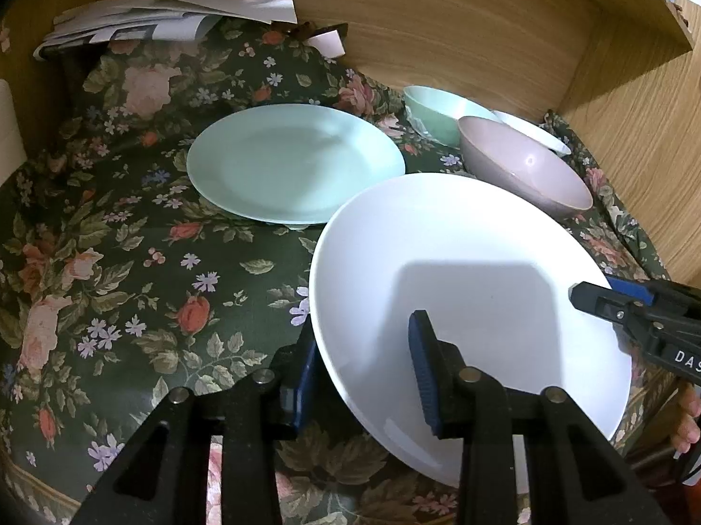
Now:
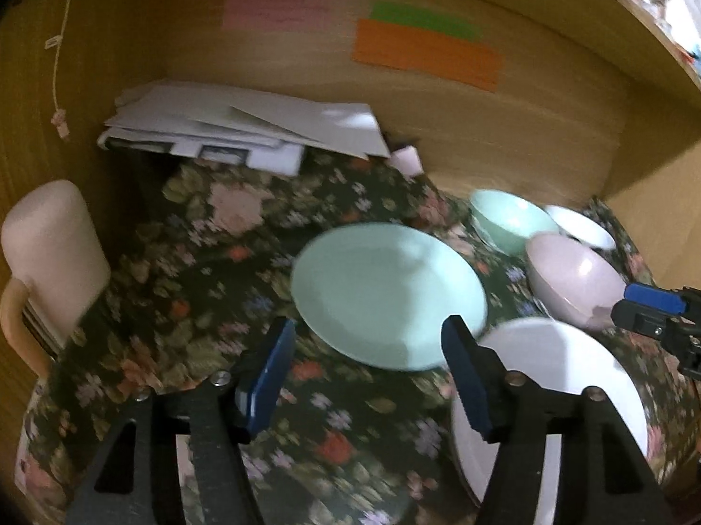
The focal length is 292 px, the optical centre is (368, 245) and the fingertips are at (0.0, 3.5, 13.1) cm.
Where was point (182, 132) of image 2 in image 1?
[103, 25]
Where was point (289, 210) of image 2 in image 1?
[197, 87]
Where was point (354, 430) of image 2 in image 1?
[219, 294]
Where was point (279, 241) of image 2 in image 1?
[190, 125]
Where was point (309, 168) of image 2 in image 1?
[217, 43]
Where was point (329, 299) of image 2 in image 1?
[228, 168]
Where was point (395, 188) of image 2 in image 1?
[311, 65]
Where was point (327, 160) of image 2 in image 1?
[237, 35]
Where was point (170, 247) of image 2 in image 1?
[87, 141]
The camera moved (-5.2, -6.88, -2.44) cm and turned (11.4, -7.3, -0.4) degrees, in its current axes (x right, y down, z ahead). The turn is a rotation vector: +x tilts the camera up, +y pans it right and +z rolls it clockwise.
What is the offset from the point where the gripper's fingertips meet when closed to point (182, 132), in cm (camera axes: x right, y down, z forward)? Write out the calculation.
In image 1: (103, 25)
Lens distortion: too large to triangulate
Estimated depth ≈ 19.8 cm
Right of the camera ≈ -15.9 cm
Down from the camera ≈ -9.7 cm
From the fingertips = (right, down, depth) - fingertips = (-15.9, -9.7, 19.8) - (0.0, 3.5, 13.1) = (-15.9, -13.2, 6.7) cm
Between the fingers? no
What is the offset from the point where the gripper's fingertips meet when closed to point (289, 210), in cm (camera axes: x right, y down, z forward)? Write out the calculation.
In image 1: (197, 87)
Lens distortion: too large to triangulate
Estimated depth ≈ 27.4 cm
Right of the camera ≈ -7.7 cm
Down from the camera ≈ -3.4 cm
From the fingertips = (right, down, depth) - fingertips = (-7.7, -3.4, 27.4) - (0.0, 3.5, 13.1) = (-7.7, -6.9, 14.3) cm
Between the fingers? no
